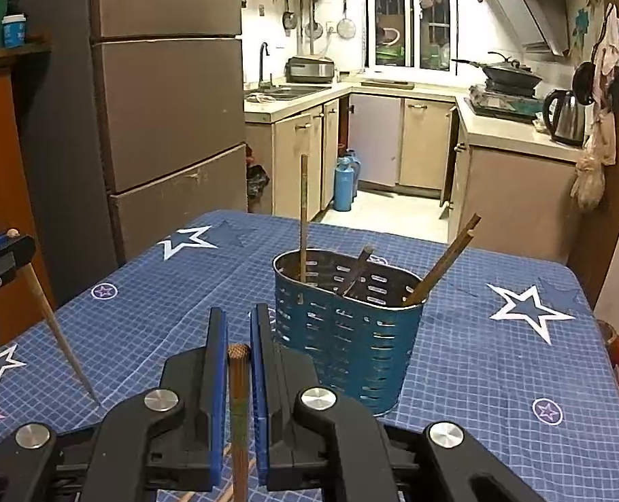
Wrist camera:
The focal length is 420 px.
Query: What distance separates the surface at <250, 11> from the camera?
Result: approx. 237.3 centimetres
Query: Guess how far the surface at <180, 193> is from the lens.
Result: approx. 106.1 centimetres
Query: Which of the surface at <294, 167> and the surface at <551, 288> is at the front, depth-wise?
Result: the surface at <551, 288>
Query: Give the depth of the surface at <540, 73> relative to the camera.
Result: approx. 203.2 centimetres
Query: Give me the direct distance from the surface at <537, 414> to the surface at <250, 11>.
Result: approx. 269.4 centimetres
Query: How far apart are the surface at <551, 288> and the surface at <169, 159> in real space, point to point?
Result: approx. 90.2 centimetres
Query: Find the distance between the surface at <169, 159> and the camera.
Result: approx. 99.5 centimetres
